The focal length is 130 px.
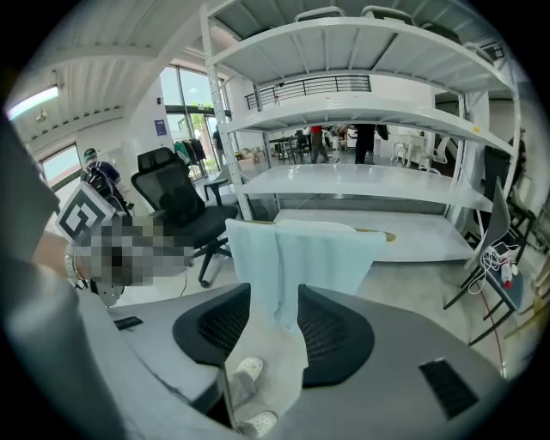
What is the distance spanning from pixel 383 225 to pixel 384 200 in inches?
11.81

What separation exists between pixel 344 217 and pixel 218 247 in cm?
121.1

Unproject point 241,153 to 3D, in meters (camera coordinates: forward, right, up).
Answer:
(5.617, -1.563, 3.075)

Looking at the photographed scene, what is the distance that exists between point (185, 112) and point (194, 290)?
5124 mm

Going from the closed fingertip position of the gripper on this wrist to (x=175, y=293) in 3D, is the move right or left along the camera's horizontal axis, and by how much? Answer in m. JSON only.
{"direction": "left", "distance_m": 0.878}

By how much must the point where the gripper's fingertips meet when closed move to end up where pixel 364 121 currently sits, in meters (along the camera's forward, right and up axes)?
(0.620, 0.694, 0.792)

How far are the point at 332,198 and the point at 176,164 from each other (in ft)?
5.102

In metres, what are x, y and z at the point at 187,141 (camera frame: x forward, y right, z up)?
(3.079, -2.560, 2.293)

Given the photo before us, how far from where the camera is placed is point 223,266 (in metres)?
1.123

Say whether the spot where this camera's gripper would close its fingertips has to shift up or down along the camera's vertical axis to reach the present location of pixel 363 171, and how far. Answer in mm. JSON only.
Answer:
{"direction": "up", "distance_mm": 376}

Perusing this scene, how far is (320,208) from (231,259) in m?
1.044

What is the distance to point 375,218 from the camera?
1037 mm

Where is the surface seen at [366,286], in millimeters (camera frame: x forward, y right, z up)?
(741, 652, -480)

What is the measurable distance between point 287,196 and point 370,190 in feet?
3.020

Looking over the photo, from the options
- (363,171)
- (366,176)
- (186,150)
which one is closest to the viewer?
(366,176)

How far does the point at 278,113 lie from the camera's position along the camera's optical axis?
485 mm

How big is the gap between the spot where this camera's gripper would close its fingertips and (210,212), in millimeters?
1135

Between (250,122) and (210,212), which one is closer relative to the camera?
(250,122)

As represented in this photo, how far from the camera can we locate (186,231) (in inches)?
34.23

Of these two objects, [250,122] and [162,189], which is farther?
[162,189]

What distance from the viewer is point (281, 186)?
69.9 centimetres

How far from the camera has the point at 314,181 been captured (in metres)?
0.662

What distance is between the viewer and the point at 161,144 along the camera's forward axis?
2.503m

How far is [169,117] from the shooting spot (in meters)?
2.619

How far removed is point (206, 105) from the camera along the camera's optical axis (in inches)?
144.28

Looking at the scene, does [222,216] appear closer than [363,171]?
No

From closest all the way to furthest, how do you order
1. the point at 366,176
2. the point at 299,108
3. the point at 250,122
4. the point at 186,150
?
the point at 299,108
the point at 250,122
the point at 366,176
the point at 186,150
